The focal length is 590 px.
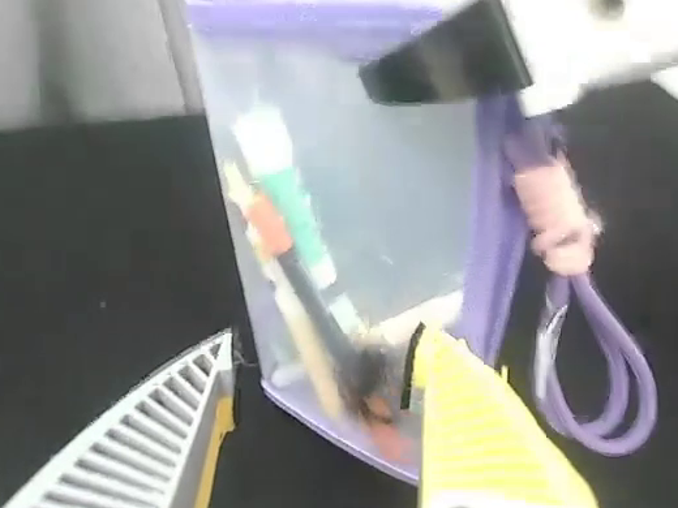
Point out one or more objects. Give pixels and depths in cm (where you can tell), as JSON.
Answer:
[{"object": "pouch", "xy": [382, 211]}, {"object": "purple strap", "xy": [597, 369], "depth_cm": 41.7}, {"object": "pale wall", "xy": [31, 29], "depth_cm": 55.8}]

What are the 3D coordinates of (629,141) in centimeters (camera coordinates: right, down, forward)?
(30.8, -12.0, 65.0)

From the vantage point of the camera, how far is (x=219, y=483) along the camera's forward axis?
1.041 feet

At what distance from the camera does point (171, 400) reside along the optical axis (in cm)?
10.7

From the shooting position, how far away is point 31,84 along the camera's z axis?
58.9 centimetres

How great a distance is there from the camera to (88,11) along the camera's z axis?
0.58 metres

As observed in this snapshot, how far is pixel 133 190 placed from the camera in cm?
50.2

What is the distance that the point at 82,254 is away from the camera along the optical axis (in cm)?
43.5

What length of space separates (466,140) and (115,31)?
54.0cm

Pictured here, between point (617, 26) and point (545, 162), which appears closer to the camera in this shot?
point (617, 26)

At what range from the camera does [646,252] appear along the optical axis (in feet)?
1.70

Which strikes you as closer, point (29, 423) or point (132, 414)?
point (132, 414)

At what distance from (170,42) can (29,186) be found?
0.808 feet

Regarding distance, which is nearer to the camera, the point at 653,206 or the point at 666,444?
the point at 666,444

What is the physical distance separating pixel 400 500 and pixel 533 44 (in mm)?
263

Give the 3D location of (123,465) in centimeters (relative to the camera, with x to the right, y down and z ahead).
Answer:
(-3.4, 3.3, 9.0)

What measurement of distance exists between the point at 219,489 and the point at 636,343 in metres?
0.31

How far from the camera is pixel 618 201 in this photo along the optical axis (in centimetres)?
57.1
